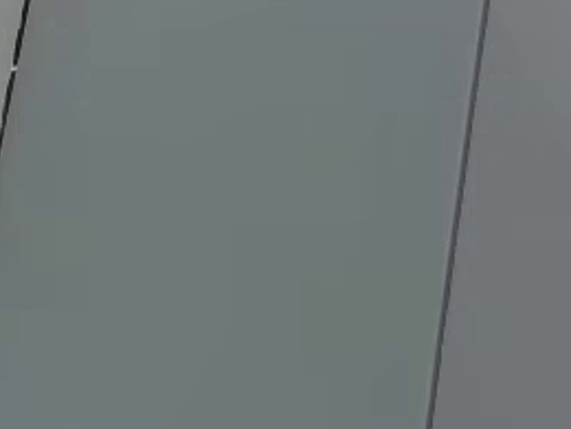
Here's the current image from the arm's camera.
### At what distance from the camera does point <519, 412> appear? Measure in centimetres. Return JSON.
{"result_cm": 59.1}

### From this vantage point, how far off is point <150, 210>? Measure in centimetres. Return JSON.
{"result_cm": 79.7}

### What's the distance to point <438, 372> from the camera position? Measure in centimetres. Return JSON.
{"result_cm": 62.6}

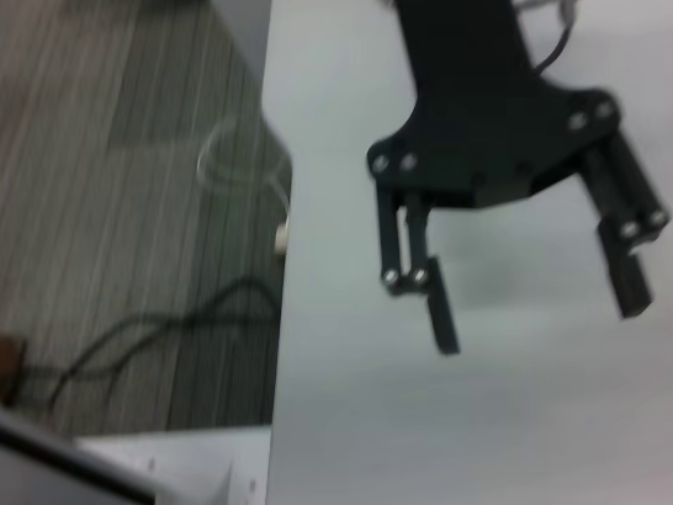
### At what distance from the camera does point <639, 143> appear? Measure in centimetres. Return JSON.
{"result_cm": 37.3}

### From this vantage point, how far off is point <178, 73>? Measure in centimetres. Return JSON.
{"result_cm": 176.3}

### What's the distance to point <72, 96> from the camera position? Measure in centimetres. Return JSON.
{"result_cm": 183.5}

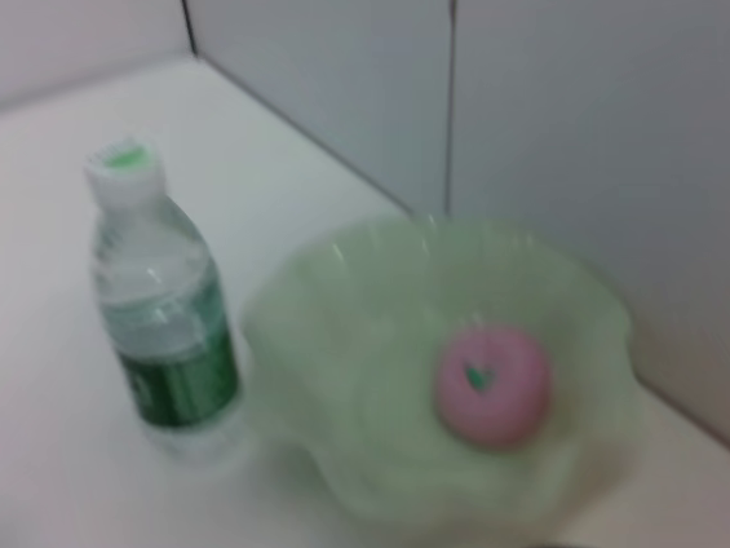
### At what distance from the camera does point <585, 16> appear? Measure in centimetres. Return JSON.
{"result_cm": 38.5}

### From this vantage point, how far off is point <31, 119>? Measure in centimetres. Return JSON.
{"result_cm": 72.6}

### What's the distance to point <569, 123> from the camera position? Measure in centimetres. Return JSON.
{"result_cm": 42.6}

